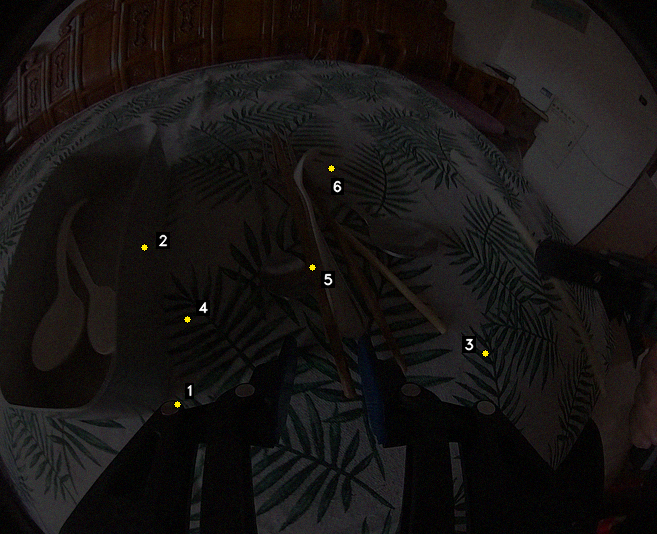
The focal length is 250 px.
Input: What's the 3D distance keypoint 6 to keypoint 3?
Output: 0.197 meters.
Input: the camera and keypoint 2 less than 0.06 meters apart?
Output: No.
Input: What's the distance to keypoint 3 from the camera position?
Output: 0.147 meters.
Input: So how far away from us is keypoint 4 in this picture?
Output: 0.129 meters.
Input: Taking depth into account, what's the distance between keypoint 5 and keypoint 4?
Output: 0.080 meters.
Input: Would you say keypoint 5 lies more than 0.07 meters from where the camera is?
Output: Yes.
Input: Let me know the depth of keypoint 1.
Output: 0.065 meters.
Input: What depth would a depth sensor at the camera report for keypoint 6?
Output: 0.212 meters.
